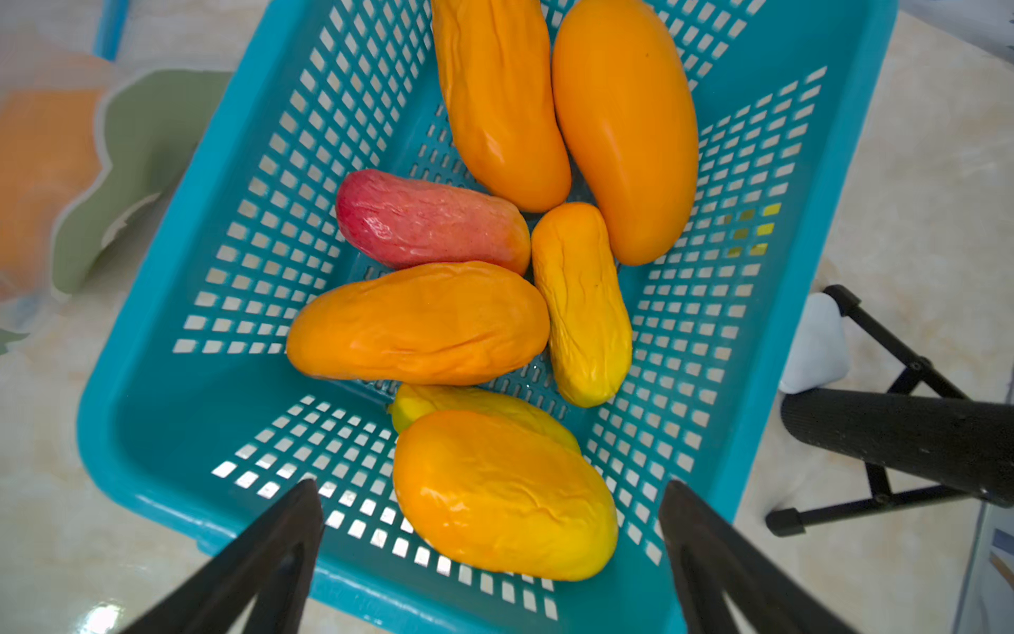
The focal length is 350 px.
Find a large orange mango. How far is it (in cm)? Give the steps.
Position in the image: (625, 104)
Edges: (567, 144), (694, 110)
Size in the image = sqrt((694 - 567)^2 + (144 - 110)^2) = 131 px
Actual size: about 7.6 cm
Distance from the camera = focal length * actual size / size in the image = 350 * 7.6 / 131 = 20.3 cm
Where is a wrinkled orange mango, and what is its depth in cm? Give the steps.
Position in the image: (449, 324)
Edges: (292, 323), (548, 323)
Size in the image = 548 - 292 = 256 px
Actual size: about 14.0 cm
Distance from the camera = focal length * actual size / size in the image = 350 * 14.0 / 256 = 19.1 cm
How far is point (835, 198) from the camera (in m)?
0.166
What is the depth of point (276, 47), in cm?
14.8
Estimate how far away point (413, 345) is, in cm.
17.9
